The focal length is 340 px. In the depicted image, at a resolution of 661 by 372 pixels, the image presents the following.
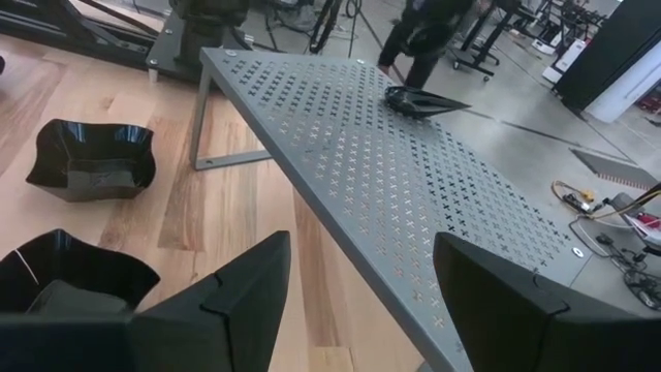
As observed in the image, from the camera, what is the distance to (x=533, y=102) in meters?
4.700

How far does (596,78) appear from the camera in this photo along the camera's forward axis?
470.6 cm

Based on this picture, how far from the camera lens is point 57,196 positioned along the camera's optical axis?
0.932 feet

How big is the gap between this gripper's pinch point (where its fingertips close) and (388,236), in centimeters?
10.5

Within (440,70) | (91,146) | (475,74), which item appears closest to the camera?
(91,146)

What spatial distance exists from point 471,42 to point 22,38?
518.6 cm

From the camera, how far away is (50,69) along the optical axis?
0.411m

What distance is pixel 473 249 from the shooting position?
9.1 cm

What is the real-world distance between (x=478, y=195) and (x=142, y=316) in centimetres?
29.0

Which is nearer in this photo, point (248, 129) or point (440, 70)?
point (248, 129)

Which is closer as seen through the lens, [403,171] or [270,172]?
[403,171]

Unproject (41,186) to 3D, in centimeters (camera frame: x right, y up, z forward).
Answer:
(-22.7, 0.3, 26.0)

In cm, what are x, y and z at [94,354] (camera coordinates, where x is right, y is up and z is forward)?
(-2.6, -1.8, 3.7)

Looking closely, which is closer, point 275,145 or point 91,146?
point 275,145

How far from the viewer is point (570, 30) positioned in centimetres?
503.9

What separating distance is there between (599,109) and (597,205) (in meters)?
2.907

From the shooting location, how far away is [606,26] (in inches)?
175.36

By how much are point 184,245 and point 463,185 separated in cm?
25.6

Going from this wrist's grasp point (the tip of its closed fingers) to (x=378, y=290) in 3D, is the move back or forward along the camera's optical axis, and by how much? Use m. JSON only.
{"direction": "forward", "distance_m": 0.077}

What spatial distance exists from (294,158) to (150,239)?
0.168 metres

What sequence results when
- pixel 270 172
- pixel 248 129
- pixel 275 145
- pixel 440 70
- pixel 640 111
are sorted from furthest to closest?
pixel 640 111, pixel 440 70, pixel 248 129, pixel 270 172, pixel 275 145

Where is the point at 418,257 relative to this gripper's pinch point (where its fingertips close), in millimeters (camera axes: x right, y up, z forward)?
(43, -23, 98)

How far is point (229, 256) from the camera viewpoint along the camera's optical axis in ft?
1.043

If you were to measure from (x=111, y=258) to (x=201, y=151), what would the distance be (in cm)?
19.0

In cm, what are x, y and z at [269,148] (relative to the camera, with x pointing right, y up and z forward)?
(-4.5, 3.0, 24.2)

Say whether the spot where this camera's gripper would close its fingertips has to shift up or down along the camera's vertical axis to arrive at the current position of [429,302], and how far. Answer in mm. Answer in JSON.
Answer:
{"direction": "down", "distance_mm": 43}

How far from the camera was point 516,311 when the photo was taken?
0.218 feet
